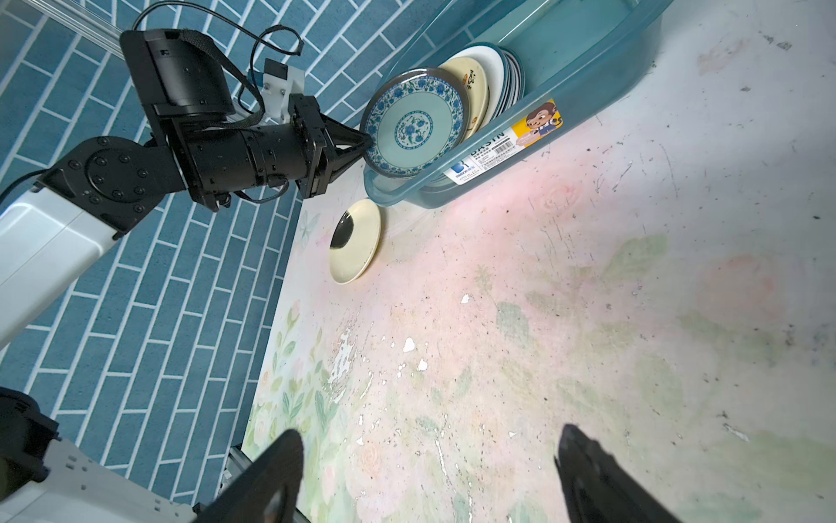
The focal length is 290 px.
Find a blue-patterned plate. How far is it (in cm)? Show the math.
Pixel: (416, 115)
Edge pixels: (365, 155), (462, 84)
Span in pixels = √((462 - 365)² + (155 - 84)²) = 120 px
True span ≈ 14.6 cm
Depth = focal length × true span / span in pixels = 290 × 14.6 / 120 = 35.3 cm
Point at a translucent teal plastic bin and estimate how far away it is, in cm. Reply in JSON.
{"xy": [579, 31], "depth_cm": 34.2}
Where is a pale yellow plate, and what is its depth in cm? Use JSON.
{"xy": [463, 66], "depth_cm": 38.5}
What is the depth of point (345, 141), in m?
0.351
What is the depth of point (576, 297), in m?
0.266
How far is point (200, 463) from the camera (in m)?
0.644
